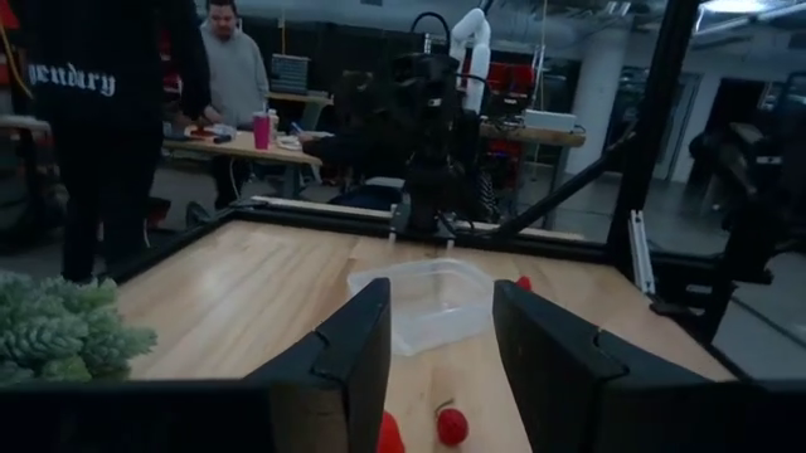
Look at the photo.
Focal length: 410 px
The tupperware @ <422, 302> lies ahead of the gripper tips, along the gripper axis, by 380 mm.
